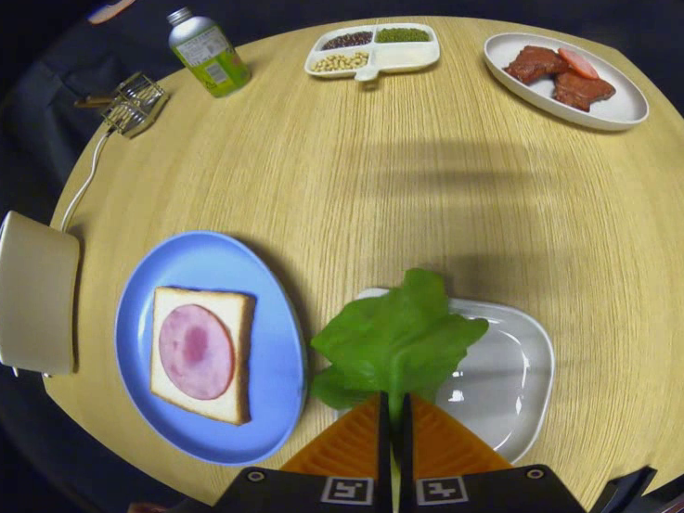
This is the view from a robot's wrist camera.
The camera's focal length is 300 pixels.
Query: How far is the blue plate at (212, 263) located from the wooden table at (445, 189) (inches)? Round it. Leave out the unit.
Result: 8
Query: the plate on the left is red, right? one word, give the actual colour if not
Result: Blue
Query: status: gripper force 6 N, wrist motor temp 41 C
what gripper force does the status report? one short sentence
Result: The gripper force is 6 N.
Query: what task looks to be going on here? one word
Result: Sandwich-making
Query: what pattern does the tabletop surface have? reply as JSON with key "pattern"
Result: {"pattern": "wood grain"}
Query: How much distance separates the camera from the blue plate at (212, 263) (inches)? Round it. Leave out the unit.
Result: 10
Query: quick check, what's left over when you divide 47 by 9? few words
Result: A remainder of 2
